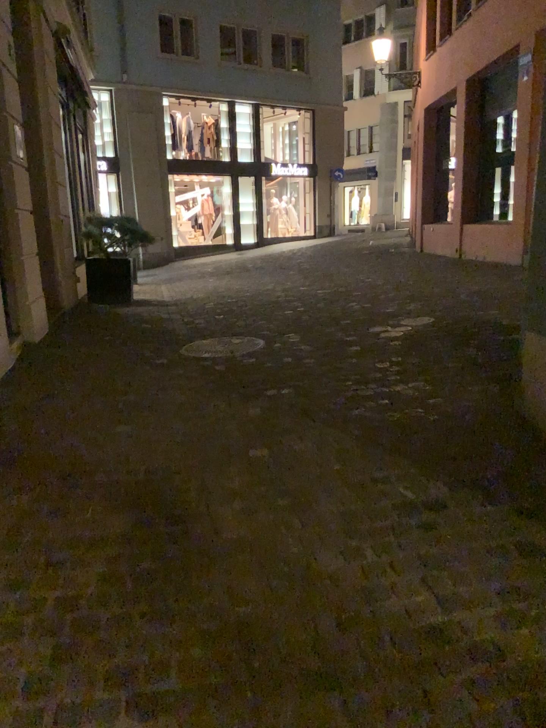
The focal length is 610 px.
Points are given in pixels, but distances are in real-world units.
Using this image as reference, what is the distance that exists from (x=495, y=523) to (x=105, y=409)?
2178 millimetres

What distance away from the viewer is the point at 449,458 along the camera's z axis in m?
2.74

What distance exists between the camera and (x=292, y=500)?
2.48m

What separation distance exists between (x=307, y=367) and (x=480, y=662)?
8.55 ft

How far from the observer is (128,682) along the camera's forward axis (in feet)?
5.25

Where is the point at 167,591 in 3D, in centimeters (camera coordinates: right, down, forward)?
(-34, 76, 196)

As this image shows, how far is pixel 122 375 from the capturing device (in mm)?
4109

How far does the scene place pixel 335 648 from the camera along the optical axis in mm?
1734

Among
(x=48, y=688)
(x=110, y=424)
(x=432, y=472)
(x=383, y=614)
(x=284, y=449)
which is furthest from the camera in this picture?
(x=110, y=424)

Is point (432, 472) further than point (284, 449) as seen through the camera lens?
No

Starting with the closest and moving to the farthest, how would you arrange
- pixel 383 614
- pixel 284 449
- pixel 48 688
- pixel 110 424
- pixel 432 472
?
pixel 48 688, pixel 383 614, pixel 432 472, pixel 284 449, pixel 110 424

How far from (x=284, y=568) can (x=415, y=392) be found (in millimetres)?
1703

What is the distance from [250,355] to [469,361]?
5.11ft

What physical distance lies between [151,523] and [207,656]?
28.1 inches

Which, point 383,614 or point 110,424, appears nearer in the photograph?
point 383,614

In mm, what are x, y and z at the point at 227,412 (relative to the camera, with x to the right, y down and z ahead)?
(-250, 318, 3410)

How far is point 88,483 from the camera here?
2.61m

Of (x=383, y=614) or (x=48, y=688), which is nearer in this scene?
(x=48, y=688)

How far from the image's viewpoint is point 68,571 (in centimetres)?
203

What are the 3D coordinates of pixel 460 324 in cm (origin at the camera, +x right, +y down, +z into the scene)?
(151, -25, 484)

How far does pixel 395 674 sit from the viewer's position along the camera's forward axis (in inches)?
64.6

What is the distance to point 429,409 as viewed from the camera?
128 inches

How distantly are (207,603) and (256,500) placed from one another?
24.3 inches
